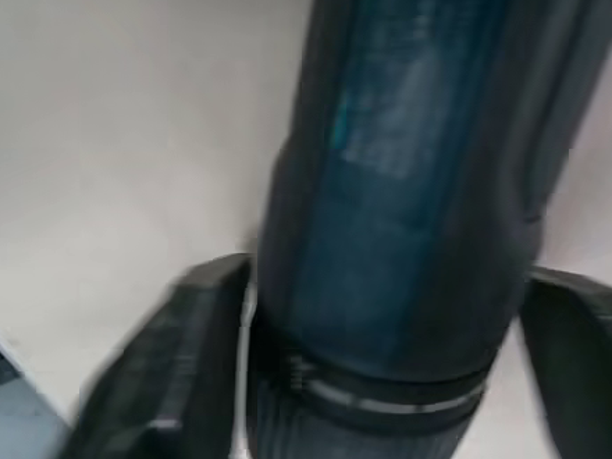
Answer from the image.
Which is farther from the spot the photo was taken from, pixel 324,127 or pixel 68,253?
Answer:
pixel 68,253
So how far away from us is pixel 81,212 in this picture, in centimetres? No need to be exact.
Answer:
11 cm
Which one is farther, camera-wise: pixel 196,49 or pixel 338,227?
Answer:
pixel 196,49
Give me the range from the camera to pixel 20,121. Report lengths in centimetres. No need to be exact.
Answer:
10 cm
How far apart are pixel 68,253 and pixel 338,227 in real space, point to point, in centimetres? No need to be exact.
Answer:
7 cm
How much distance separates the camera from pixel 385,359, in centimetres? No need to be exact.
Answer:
7 cm
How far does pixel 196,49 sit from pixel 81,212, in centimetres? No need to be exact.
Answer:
4 cm
